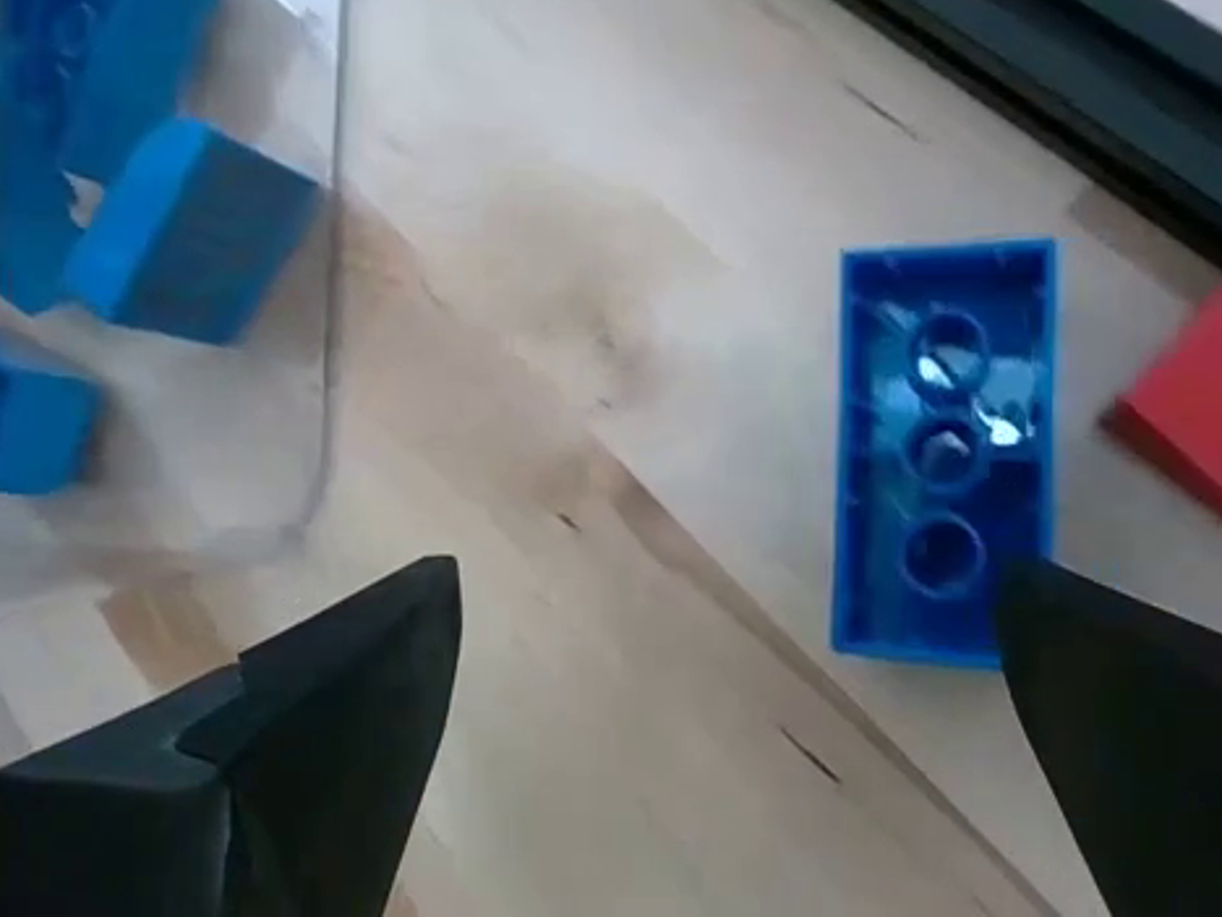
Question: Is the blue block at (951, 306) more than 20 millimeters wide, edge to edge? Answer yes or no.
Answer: yes

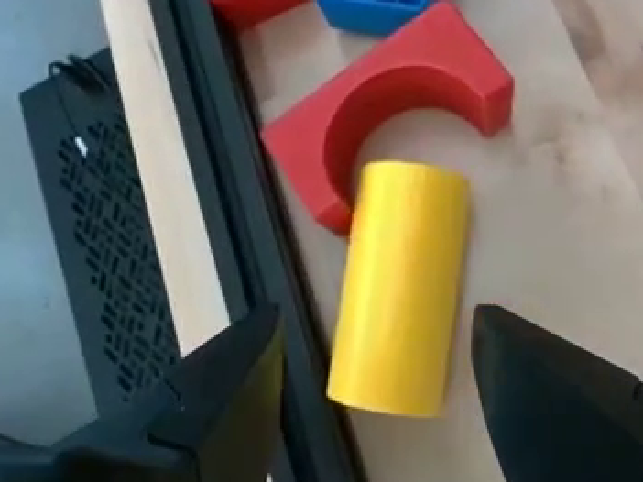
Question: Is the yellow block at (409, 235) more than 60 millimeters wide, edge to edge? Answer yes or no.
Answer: no

